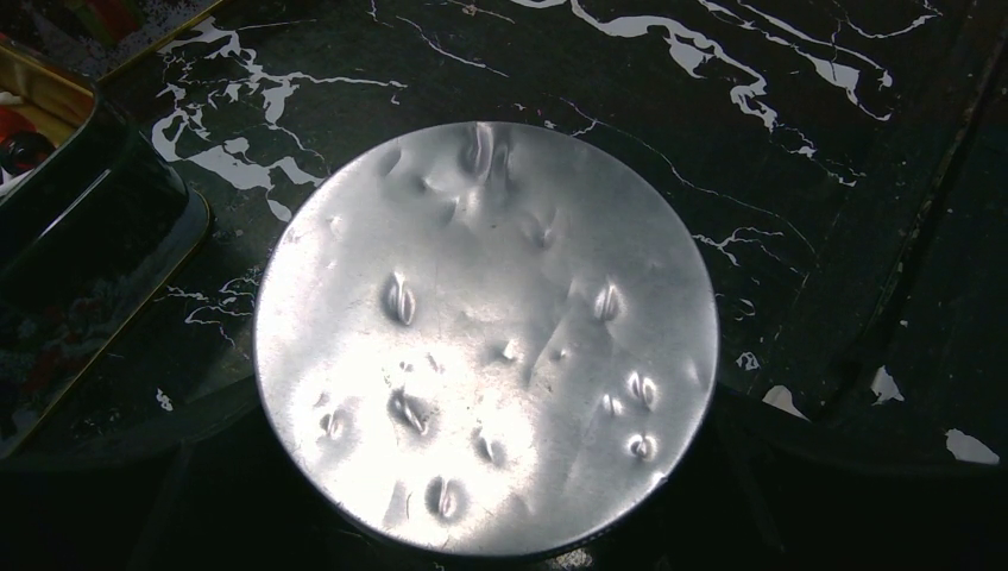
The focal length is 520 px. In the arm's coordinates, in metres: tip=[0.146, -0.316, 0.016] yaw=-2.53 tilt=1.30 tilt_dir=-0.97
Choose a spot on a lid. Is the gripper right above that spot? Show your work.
Lid: at (487, 315)
Spot straight below the gripper: (486, 351)
Gap right in the picture ~ -0.003 m
Gap up in the picture ~ -0.013 m, ignoring height (the point only appears above the landing spot because of the viewpoint)
Picture right, in the arm's axes = (cos(yaw), sin(yaw)) = (cos(-2.53), sin(-2.53)) = (-0.819, -0.574)
Picture up, in the arm's axes = (-sin(yaw), cos(yaw)) = (0.574, -0.819)
Move = gap right * picture right + gap up * picture up = -0.003 * (-0.819, -0.574) + (-0.013) * (0.574, -0.819) = (-0.005, 0.012) m
Target = tip + move = (0.146, -0.316) + (-0.005, 0.012) = (0.141, -0.304) m
Distance to move = sqrt((-0.005)**2 + 0.012**2) = 0.013 m
Lined up (within 0.02 m)? 0.013 < 0.02, so yes
